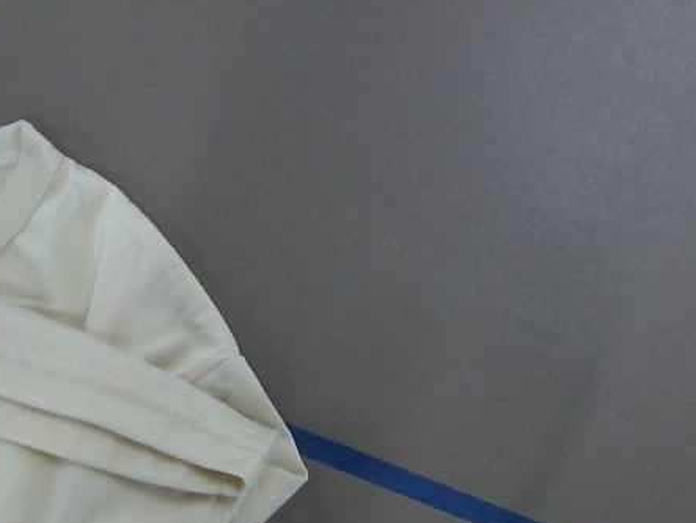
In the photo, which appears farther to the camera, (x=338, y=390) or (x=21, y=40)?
(x=21, y=40)

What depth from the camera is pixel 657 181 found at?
0.998 feet

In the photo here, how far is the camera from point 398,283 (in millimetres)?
301

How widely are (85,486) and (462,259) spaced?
0.575 feet

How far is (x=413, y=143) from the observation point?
0.311 metres

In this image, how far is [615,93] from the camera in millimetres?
312

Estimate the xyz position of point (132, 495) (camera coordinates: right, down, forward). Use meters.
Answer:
(-0.084, 0.092, 0.290)

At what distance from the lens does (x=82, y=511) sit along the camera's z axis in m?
0.289

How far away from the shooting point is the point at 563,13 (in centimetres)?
31.9

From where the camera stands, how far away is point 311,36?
0.321 meters

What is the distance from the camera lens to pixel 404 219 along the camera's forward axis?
12.04 inches

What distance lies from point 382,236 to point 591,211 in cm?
9.0

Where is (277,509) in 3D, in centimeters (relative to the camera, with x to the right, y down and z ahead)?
(-2.8, 9.9, 28.8)

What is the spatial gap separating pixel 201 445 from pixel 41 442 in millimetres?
65

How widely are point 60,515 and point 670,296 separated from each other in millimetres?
261

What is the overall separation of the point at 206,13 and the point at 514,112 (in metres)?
0.139

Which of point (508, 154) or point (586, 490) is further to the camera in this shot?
point (508, 154)

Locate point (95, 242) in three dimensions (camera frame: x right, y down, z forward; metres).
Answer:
(-0.102, -0.007, 0.306)

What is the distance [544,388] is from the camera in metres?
0.291

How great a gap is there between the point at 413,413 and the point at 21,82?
0.706 ft
